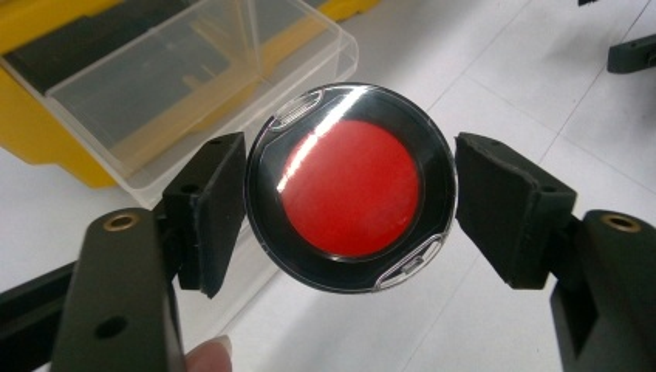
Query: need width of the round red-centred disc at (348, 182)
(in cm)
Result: Around 3.6 cm.
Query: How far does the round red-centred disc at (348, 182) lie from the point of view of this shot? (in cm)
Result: Around 9.0 cm.
